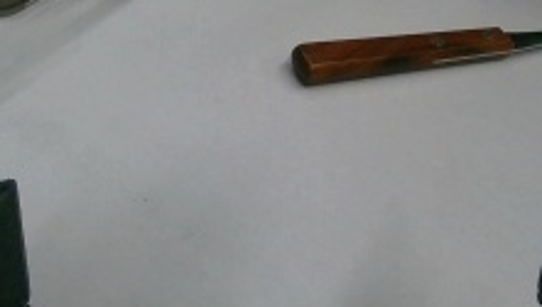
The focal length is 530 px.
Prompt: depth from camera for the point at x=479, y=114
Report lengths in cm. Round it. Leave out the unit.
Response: 21

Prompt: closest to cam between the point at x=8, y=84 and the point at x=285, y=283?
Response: point at x=285, y=283

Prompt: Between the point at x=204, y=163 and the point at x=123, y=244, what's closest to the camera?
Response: point at x=123, y=244

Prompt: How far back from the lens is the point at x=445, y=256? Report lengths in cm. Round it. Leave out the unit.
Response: 17

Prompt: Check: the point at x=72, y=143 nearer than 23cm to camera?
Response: yes

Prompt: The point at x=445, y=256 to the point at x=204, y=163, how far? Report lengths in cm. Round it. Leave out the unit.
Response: 8

